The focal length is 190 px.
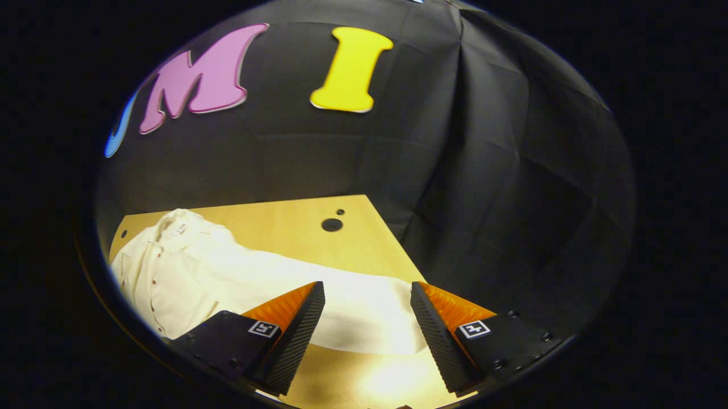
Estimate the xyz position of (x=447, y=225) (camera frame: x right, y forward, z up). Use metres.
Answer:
(0.299, 0.618, -0.070)

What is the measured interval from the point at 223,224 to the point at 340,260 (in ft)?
1.044

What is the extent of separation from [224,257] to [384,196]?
1.684 ft

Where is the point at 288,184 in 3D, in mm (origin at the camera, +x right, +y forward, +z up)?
(-209, 462, 76)

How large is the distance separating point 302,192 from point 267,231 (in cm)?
18.2

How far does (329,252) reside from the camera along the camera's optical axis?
32.3 centimetres

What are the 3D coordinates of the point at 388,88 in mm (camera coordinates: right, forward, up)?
(59, 369, 350)

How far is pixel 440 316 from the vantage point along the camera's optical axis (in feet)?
0.277

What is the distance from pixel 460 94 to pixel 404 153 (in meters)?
0.319

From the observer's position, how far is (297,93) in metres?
0.302

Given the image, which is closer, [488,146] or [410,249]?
[488,146]

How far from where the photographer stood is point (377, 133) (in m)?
0.455

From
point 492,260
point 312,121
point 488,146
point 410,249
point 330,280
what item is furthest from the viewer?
point 410,249

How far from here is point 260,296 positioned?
0.208m

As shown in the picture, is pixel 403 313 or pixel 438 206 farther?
pixel 438 206

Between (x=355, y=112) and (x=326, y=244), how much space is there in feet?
1.162

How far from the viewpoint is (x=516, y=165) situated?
1.246 feet

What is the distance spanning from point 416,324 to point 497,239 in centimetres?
47.1

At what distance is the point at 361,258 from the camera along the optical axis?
0.318m

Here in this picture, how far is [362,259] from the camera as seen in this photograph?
1.032ft

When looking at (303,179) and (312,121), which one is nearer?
(312,121)

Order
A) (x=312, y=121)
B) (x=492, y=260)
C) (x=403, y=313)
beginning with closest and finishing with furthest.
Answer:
1. (x=403, y=313)
2. (x=312, y=121)
3. (x=492, y=260)

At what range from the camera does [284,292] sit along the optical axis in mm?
227
